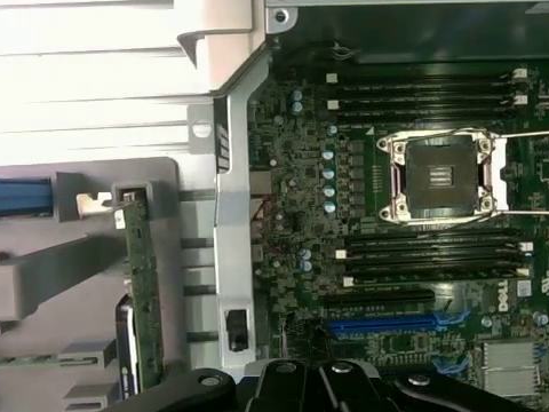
<question>I'd like the distance from the camera to point (x=532, y=47). (in inches)</question>
<answer>12.6</answer>
<question>What's the depth to the motherboard at (x=304, y=193)? (in inches)</question>
<answer>14.1</answer>
<question>Which object lies further away from the lens, point (x=251, y=315) or point (x=100, y=313)?</question>
<answer>point (x=100, y=313)</answer>
<question>For this image, determine the depth of point (x=461, y=240). (in inches)</question>
<answer>14.1</answer>
<question>For this image, determine the depth of point (x=307, y=175). (in inches)</question>
<answer>14.0</answer>
